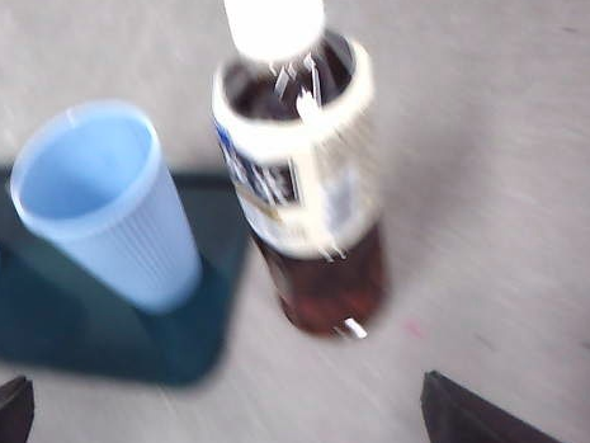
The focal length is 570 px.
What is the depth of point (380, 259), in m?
0.289
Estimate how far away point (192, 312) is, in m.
0.360
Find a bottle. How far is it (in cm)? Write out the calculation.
Pixel: (291, 102)
Opposite edges: (222, 150), (370, 141)
Size in the image = sqrt((370 - 222)**2 + (150 - 141)**2) = 148 px
Physical size ~ 5.7 cm
Distance from the camera = focal length * physical size / size in the image = 570 * 5.7 / 148 = 22.0 cm
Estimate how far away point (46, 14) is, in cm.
58.0
